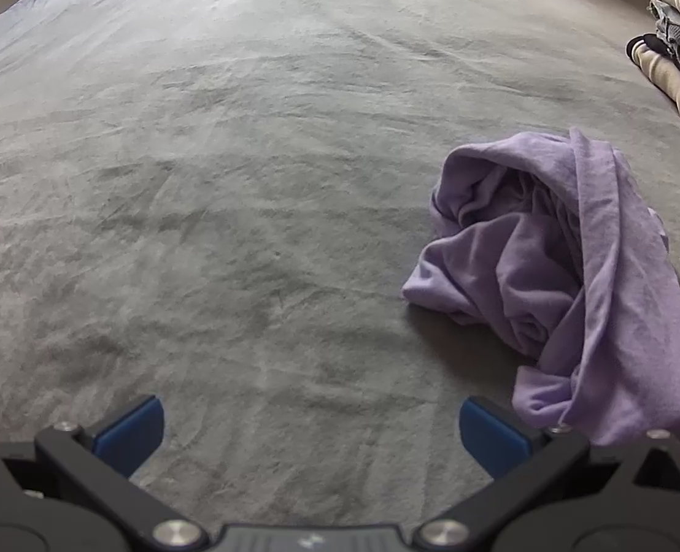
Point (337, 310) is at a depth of 23.8 cm.
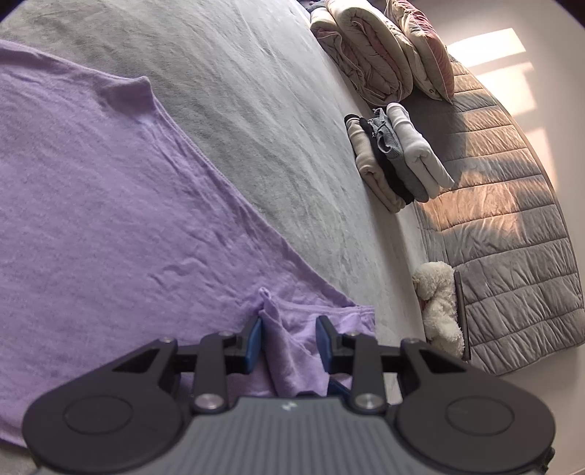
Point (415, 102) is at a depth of 107.3 cm.
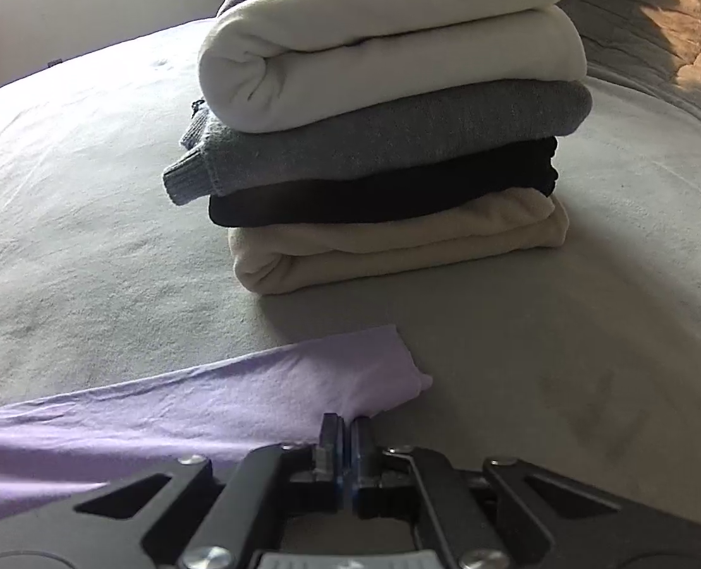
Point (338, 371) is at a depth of 21.4 cm.
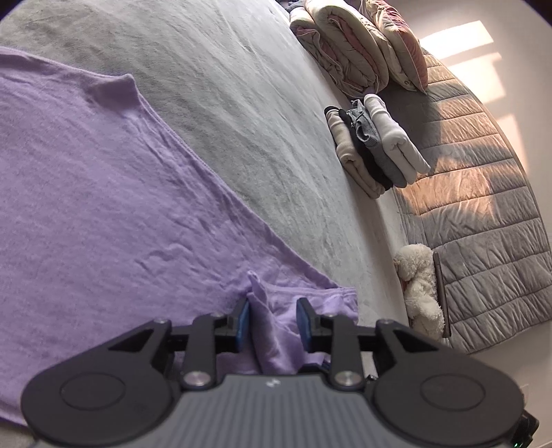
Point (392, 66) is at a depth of 89.6 cm.
